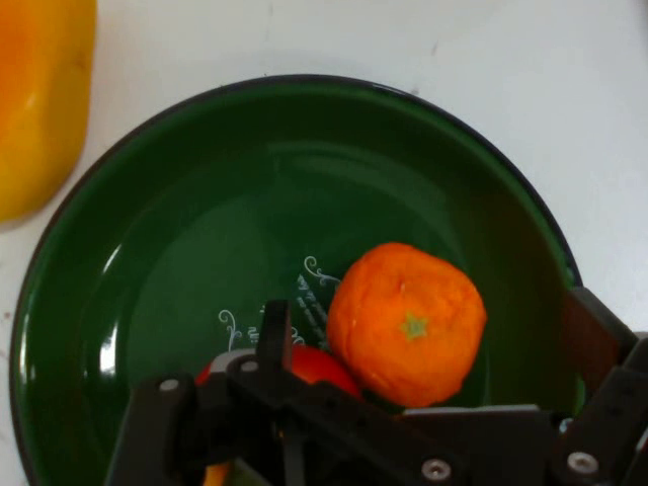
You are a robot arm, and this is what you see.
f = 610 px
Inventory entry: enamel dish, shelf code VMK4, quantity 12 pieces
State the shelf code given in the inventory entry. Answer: The shelf code is VMK4.
Any idea how far the tangerine at 407,322 is from pixel 417,74? [cm] Answer: About 12.5 centimeters.
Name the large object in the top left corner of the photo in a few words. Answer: A shiny yellow-orange object, possibly a bell pepper
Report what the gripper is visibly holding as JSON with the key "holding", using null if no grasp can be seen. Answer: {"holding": null}
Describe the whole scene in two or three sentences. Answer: A dark green dish with a black rim sits on a white surface, holding an orange citrus fruit and a red rounded object partly hidden by the gripper. Part of a yellow-orange object shows at the upper left. The black gripper reaches in from the bottom, with its fingers spread apart over the dish.
Which is the far one, the tangerine at 407,322 or pixel 366,131? Answer: Pixel 366,131.
